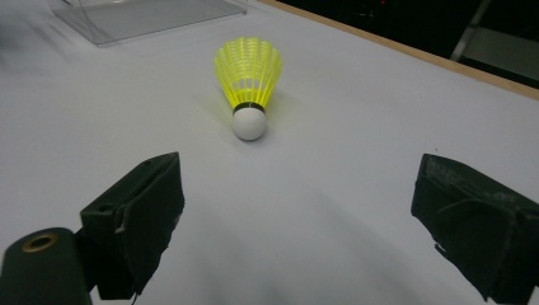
> The yellow shuttlecock near (248,61) — how wide is it in reality?
47 millimeters
> Compute the depth of the yellow shuttlecock near (248,61) in camera coordinates.
235 millimeters
